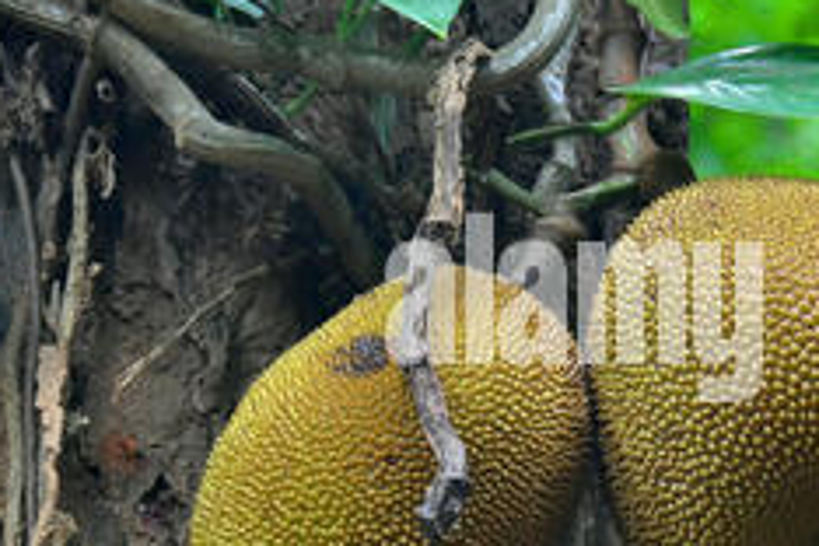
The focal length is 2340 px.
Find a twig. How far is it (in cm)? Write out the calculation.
Location: (421, 292)
Edge pixels: (432, 537), (467, 43)
Apparent size = √((467 - 432)² + (537 - 43)²) = 495 px
Physical size ≈ 25.4 cm
Depth = focal length × physical size / apparent size = 2340 × 25.4 / 495 = 120.1 cm
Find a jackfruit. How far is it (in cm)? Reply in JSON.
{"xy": [817, 414], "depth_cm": 127.0}
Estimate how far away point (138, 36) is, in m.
1.38
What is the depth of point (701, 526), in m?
1.30
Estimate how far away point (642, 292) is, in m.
1.34
